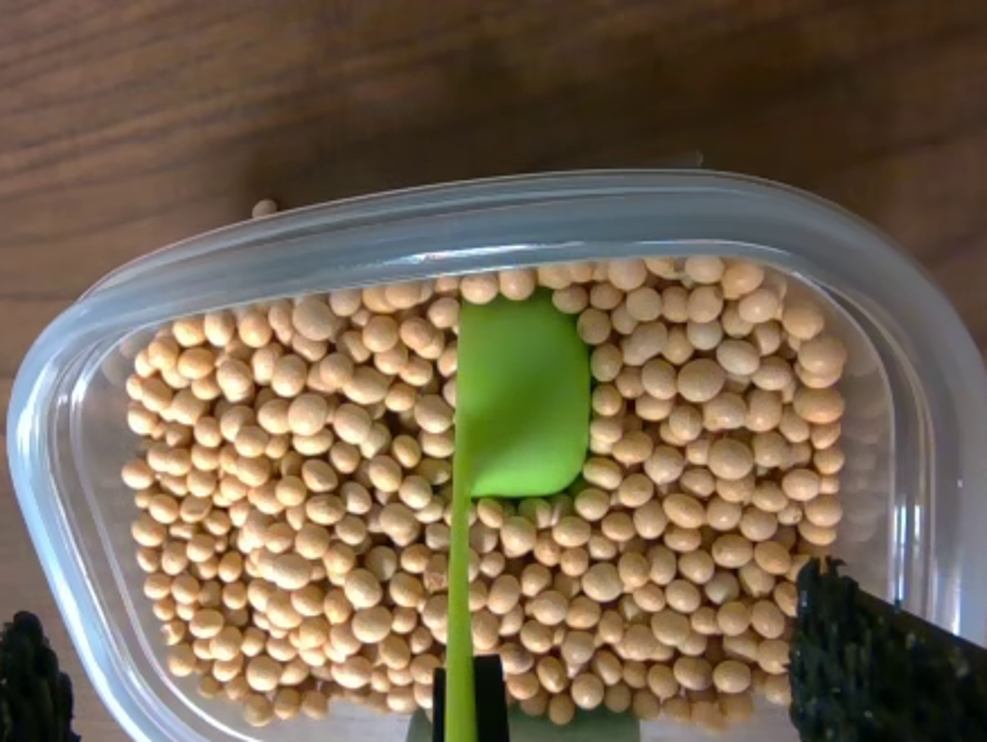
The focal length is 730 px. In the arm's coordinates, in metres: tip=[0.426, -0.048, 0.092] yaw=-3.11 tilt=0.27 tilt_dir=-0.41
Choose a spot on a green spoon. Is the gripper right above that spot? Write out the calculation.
Green spoon: pixel (521, 447)
Going straight down, the gripper lands at: (466, 503)
Error right in the picture ≈ 0.010 m
Error up in the picture ≈ 0.014 m
Picture right, in the arm's axes = (cos(yaw), sin(yaw)) = (cos(-3.11), sin(-3.11)) = (-1.000, -0.032)
Picture up, in the arm's axes = (-sin(yaw), cos(yaw)) = (0.032, -1.000)
Move = error right · picture right + error up · picture up = 0.010 · (-1.000, -0.032) + 0.014 · (0.032, -1.000) = (-0.010, -0.014) m
Target = tip + move = (0.426, -0.048) + (-0.010, -0.014) = (0.416, -0.062) m
Length of the move = √((-0.010)² + (-0.014)²) = 0.017 m
Lined up (within 0.02 m)? 0.017 < 0.02, so yes
